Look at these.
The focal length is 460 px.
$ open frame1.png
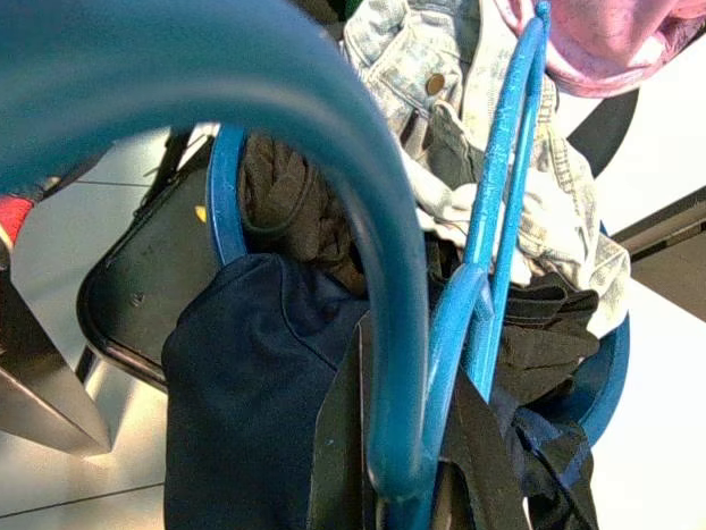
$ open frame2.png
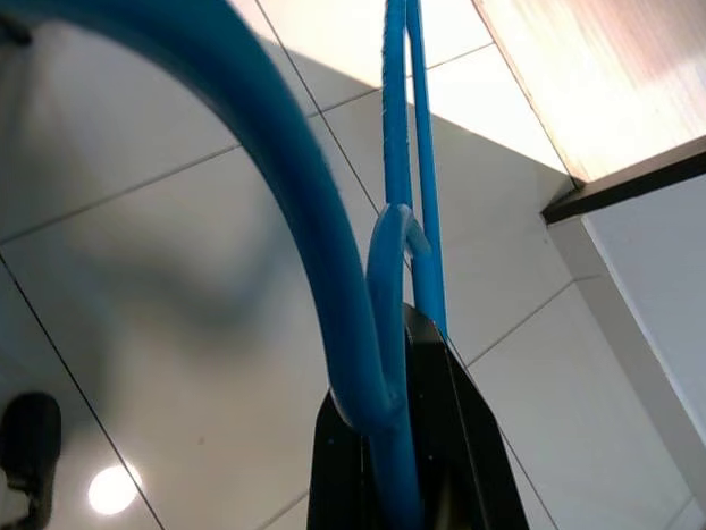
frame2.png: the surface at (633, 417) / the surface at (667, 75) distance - 70.8 centimetres
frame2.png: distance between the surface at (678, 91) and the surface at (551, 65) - 26.3 centimetres
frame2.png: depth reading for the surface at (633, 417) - 95.2 centimetres
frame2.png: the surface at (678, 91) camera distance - 93.2 centimetres
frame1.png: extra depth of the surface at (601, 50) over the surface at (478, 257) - 27.2 centimetres
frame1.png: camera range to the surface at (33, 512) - 66.9 centimetres
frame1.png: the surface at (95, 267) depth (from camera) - 45.9 centimetres
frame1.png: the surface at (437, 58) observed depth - 32.9 centimetres
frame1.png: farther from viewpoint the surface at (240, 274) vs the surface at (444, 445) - The surface at (240, 274)
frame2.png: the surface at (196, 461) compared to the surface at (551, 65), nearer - The surface at (196, 461)
